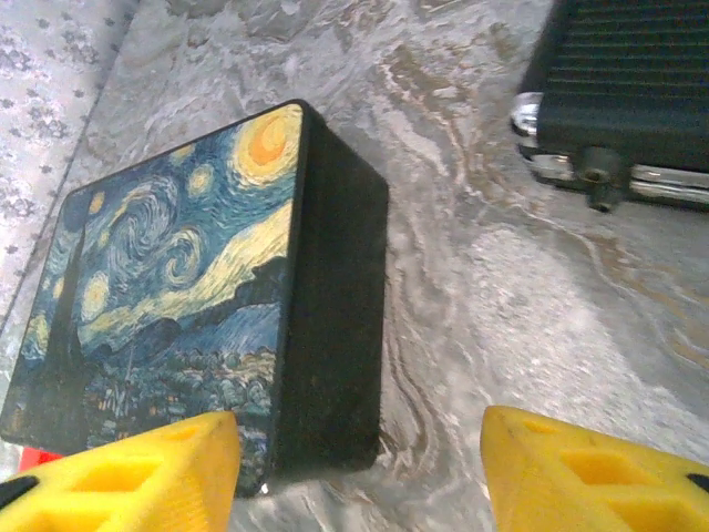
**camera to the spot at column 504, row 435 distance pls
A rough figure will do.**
Close to 0.08 meters.

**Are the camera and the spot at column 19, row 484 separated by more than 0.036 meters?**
Yep.

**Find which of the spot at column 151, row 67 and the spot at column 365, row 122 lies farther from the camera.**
I'd go with the spot at column 151, row 67.

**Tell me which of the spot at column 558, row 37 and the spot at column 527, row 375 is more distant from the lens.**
The more distant is the spot at column 527, row 375.

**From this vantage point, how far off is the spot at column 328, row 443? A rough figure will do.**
Roughly 0.19 meters.

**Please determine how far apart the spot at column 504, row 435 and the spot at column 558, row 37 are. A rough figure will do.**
Looks like 0.15 meters.

